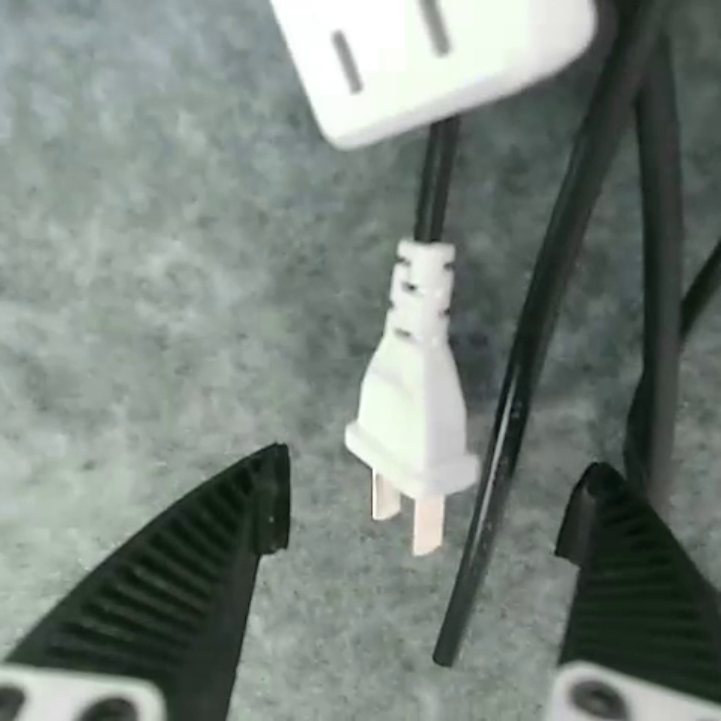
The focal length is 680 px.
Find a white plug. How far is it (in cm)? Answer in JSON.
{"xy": [406, 434], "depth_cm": 11.1}
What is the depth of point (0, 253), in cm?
11.4
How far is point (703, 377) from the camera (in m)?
0.121
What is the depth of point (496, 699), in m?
0.163
